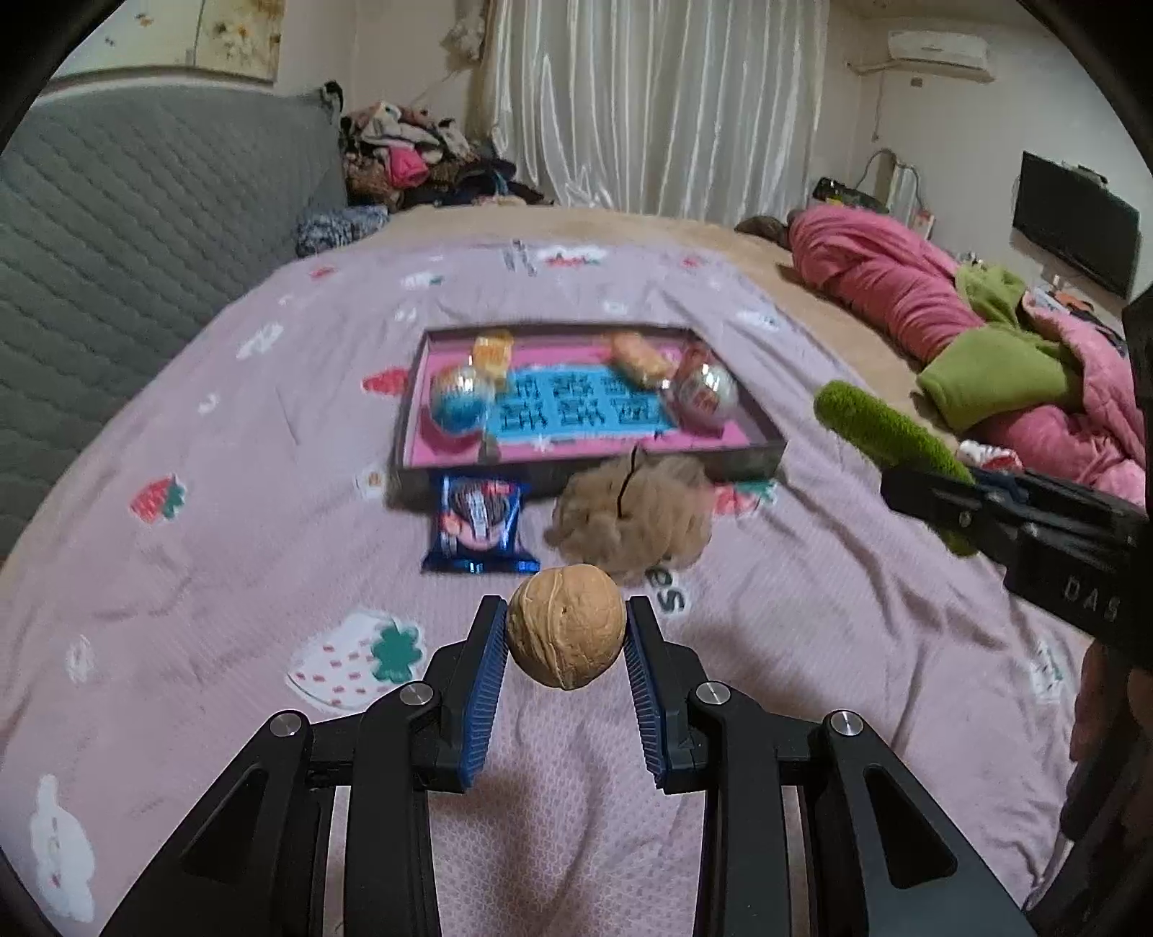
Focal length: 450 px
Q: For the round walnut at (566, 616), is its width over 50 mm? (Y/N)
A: N
